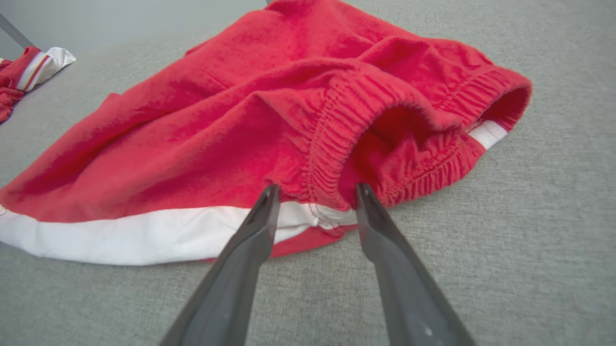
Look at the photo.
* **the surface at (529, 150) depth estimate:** 128 mm
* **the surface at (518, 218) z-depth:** 112 mm
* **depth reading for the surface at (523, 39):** 183 mm
